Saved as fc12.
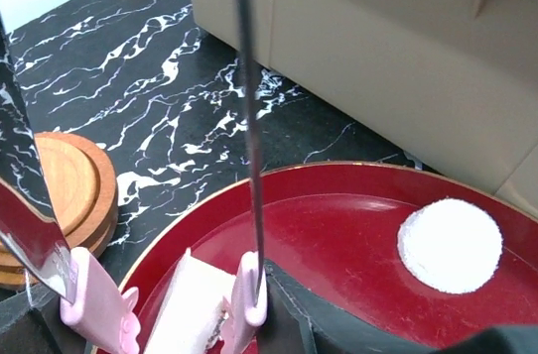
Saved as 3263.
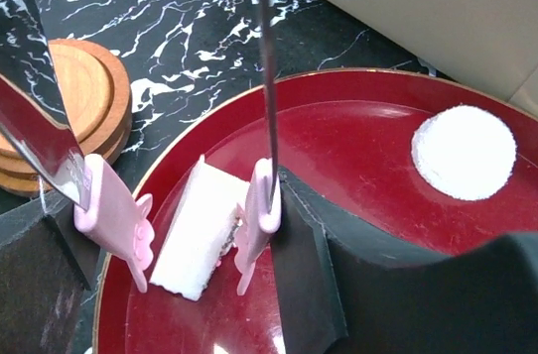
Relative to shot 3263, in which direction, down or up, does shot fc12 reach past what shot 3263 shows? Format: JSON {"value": "up"}
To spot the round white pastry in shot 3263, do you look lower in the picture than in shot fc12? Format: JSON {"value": "no"}
